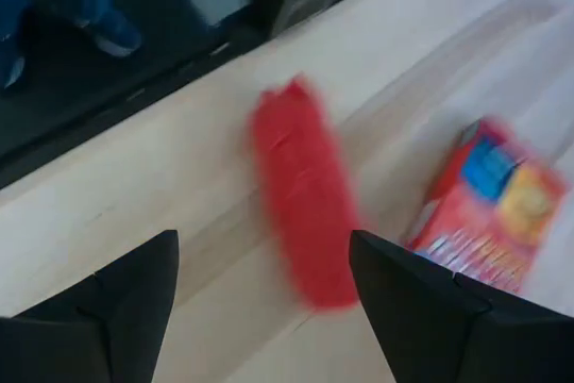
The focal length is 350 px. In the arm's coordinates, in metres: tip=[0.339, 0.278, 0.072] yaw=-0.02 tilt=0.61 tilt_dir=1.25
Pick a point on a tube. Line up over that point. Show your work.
Tube: pixel (304, 207)
Going straight down, the gripper lands at: (228, 258)
Error right in the picture ≈ 0.031 m
Error up in the picture ≈ 0.024 m
Picture right, in the arm's axes = (cos(yaw), sin(yaw)) = (cos(-0.02), sin(-0.02)) = (1.000, -0.020)
Picture up, in the arm's axes = (-sin(yaw), cos(yaw)) = (0.020, 1.000)
Move = error right × picture right + error up × picture up = 0.031 × (1.000, -0.020) + 0.024 × (0.020, 1.000) = (0.031, 0.023) m
New position = tip + move = (0.339, 0.278) + (0.031, 0.023) = (0.370, 0.301) m
Distance to move = √(0.031² + 0.023²) = 0.039 m
Lined up to begin with (within 0.02 m)? 0.039 ≥ 0.02, so no
